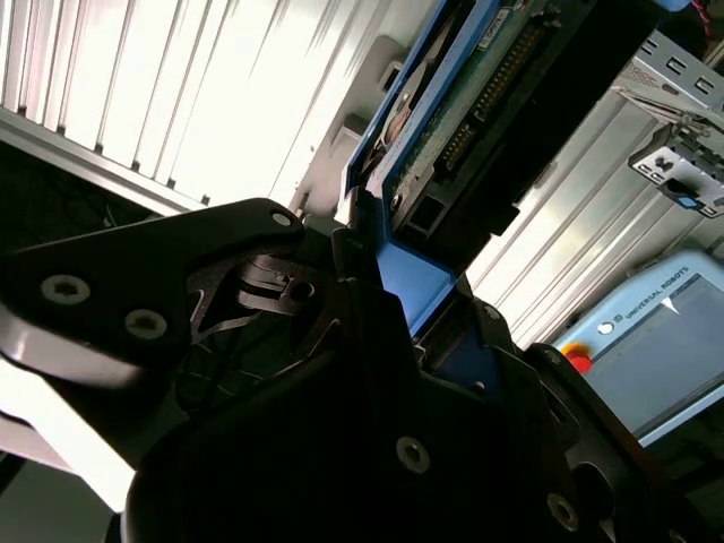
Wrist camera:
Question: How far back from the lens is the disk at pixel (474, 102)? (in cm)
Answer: 11.7 cm

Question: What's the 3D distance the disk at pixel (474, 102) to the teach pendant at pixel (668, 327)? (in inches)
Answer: 20.7 in

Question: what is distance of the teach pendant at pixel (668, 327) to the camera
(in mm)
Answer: 515 mm

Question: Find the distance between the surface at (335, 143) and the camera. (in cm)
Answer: 42.2 cm

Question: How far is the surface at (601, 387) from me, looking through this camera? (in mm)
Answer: 563 mm

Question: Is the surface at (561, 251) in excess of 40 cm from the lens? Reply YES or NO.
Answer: YES

